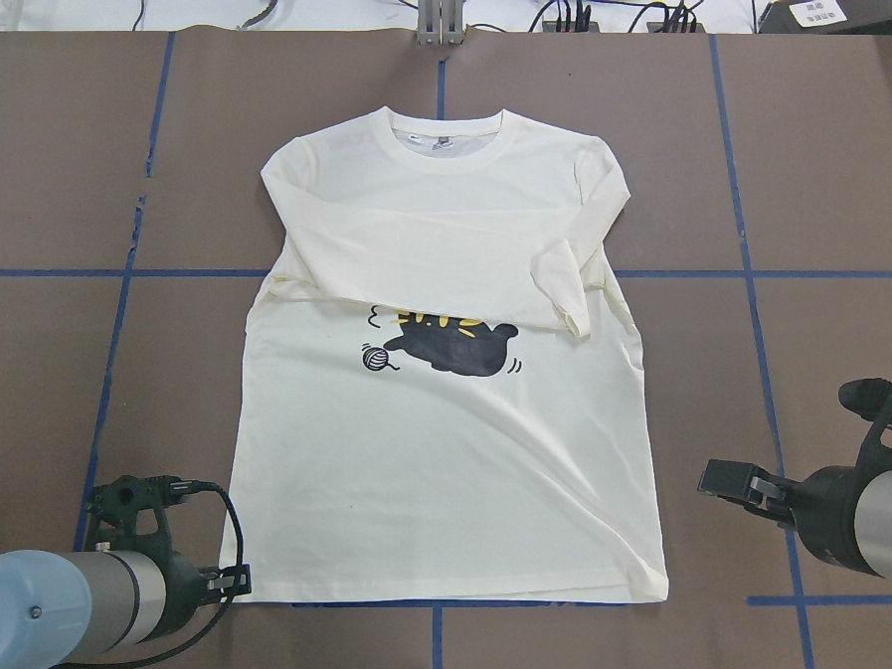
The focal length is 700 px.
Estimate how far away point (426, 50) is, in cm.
102.4
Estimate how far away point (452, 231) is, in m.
0.911
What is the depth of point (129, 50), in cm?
102.4
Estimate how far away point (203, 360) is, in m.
0.855
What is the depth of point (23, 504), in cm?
79.0
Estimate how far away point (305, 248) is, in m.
0.877
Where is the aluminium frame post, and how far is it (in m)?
(440, 22), 0.991 m
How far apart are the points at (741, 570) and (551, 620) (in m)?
0.220
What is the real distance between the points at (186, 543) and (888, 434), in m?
0.689
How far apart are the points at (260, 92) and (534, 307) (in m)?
0.510
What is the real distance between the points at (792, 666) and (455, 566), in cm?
37.1
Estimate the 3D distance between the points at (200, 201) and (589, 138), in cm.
53.7
